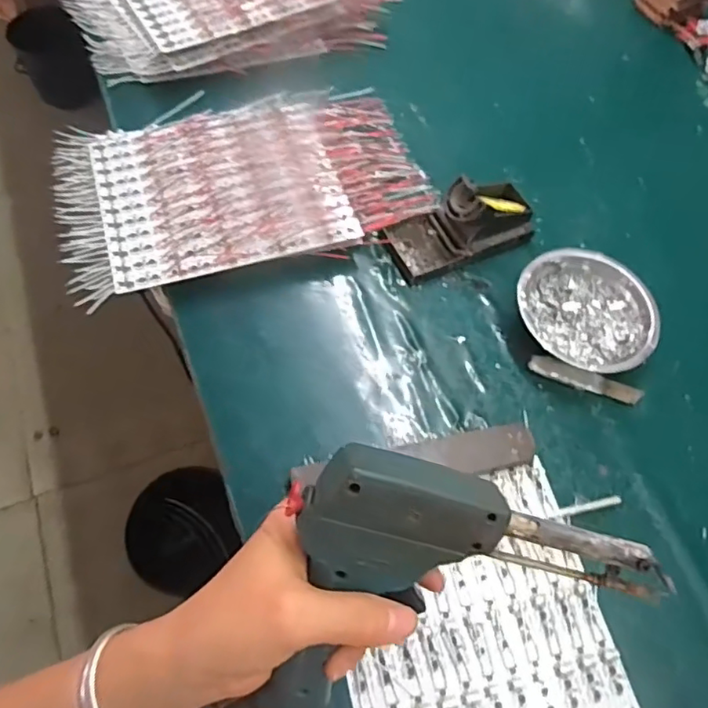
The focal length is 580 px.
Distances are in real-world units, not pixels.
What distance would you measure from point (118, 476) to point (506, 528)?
3.609 feet

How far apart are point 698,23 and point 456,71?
0.375m

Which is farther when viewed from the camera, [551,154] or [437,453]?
[551,154]

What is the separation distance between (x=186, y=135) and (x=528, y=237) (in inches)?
14.45

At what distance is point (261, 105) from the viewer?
628mm

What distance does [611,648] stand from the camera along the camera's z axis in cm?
42.4

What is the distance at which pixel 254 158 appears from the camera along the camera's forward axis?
588 mm

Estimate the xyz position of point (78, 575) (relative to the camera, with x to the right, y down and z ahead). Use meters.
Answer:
(-0.549, 0.441, 1.154)

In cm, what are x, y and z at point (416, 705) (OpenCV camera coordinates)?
(4.4, 24.3, 40.1)

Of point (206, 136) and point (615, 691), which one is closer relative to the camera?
point (615, 691)

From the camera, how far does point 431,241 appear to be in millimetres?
587

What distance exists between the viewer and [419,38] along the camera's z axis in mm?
761

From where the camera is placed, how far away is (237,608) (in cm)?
26.1

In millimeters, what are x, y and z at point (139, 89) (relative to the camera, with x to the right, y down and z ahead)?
(-246, -303, 660)

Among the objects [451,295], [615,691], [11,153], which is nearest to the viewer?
[615,691]

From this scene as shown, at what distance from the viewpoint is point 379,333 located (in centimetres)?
54.3

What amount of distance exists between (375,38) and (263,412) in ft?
1.724

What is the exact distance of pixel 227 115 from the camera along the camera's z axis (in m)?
0.610

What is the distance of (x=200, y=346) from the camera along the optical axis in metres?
0.508

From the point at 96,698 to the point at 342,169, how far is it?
47.6 centimetres

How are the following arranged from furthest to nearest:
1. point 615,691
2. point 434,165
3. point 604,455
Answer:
1. point 434,165
2. point 604,455
3. point 615,691

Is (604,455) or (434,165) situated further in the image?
(434,165)

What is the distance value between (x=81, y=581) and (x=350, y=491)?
1.126 m
